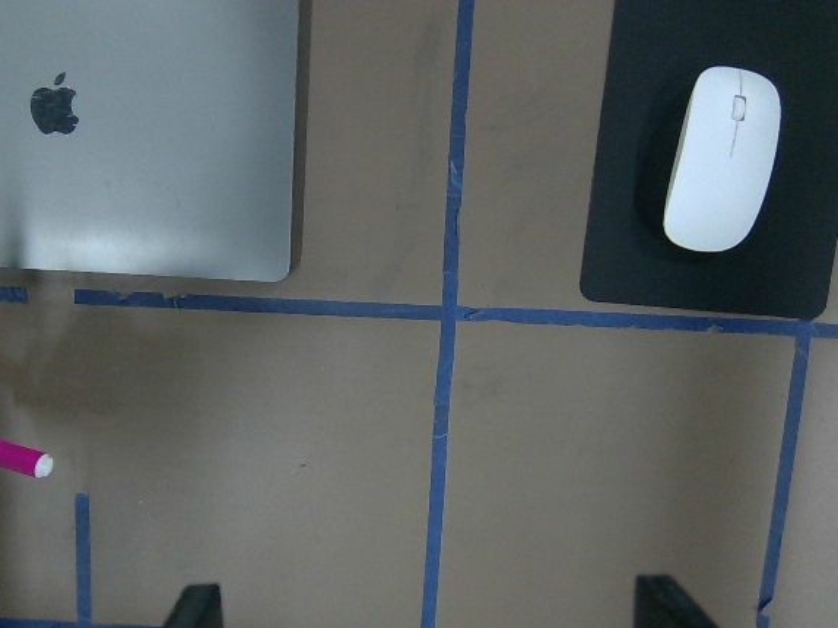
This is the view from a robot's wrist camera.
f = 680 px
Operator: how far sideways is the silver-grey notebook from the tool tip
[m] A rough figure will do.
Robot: left by 0.20
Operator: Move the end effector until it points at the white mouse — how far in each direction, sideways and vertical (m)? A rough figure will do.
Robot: right by 0.20, up by 0.15
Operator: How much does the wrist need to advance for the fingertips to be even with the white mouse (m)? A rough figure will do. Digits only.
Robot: 0.27
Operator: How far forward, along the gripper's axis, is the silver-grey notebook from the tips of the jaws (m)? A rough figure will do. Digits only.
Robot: 0.29
